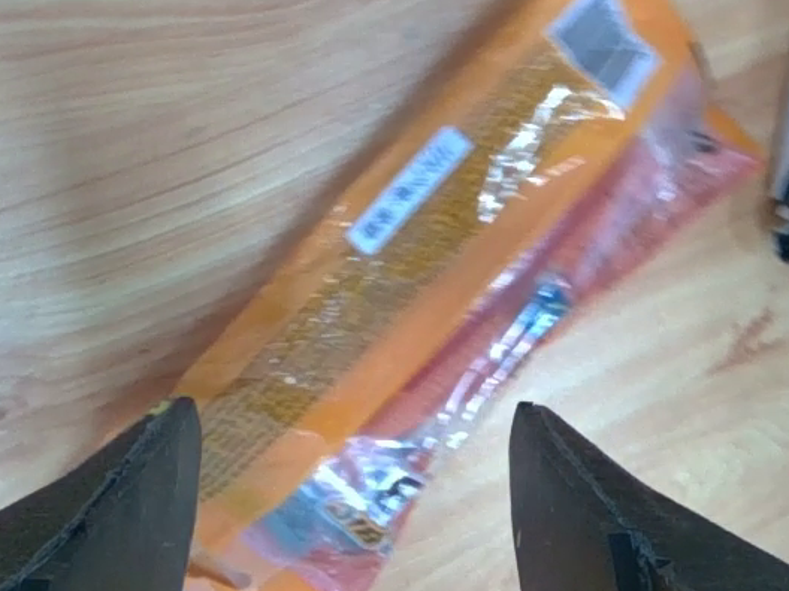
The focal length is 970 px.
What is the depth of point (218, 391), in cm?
21.7
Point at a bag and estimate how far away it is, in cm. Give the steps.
Location: (466, 297)
Edge pixels: (332, 200), (519, 367)
Size in the image = sqrt((519 - 332)^2 + (367 - 200)^2) = 251 px
Real size ≈ 5.8 cm
Depth = focal length * real size / size in the image = 970 * 5.8 / 251 = 22.4 cm
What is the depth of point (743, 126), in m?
0.24
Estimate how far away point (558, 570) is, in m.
0.11
